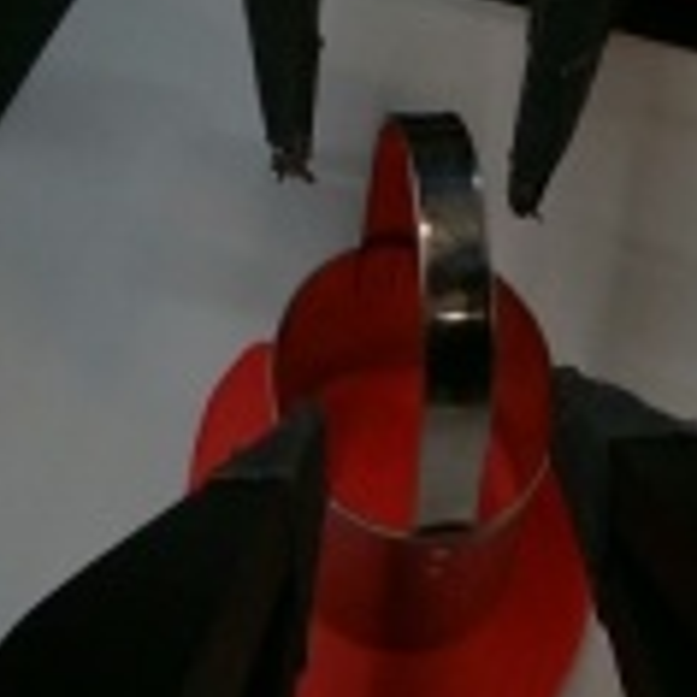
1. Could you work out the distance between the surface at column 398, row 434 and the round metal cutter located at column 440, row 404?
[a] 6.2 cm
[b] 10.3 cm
[a]
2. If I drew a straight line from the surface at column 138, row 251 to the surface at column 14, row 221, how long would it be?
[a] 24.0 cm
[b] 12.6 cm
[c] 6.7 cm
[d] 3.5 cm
[d]
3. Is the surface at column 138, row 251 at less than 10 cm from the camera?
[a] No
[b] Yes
[a]
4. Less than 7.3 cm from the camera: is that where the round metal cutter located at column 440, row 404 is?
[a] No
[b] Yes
[a]
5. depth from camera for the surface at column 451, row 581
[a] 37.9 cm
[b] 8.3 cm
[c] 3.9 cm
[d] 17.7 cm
[d]
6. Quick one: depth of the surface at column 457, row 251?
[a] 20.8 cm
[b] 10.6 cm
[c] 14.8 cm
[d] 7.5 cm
[c]
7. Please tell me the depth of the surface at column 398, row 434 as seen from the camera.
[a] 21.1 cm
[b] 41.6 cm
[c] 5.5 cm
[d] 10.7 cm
[a]
